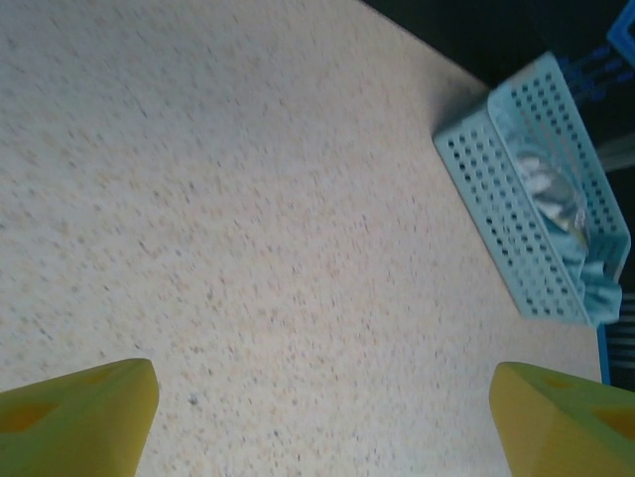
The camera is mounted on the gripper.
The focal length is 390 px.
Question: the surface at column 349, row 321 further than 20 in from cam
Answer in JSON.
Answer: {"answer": false}

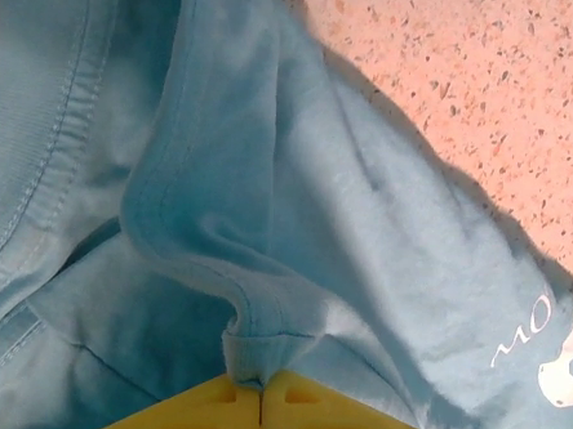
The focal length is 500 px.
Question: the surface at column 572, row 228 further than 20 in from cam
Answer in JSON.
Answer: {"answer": false}

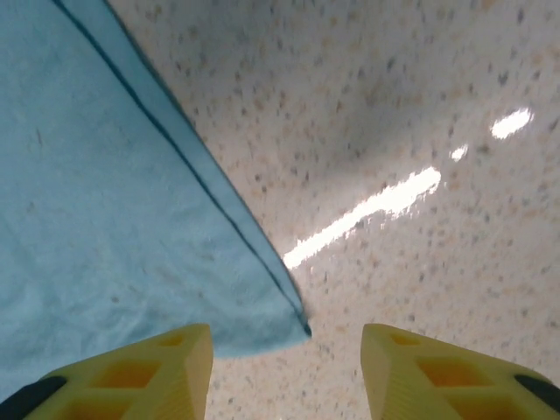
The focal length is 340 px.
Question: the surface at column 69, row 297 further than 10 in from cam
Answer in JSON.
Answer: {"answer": false}

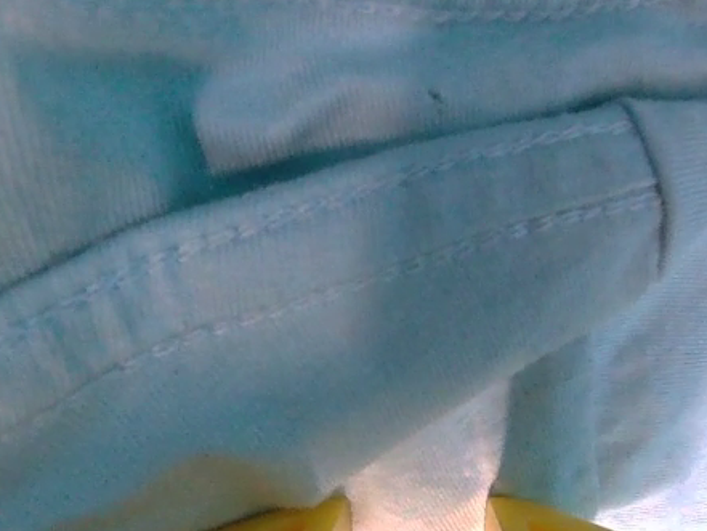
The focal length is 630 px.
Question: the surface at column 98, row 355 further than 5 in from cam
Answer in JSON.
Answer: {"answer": false}

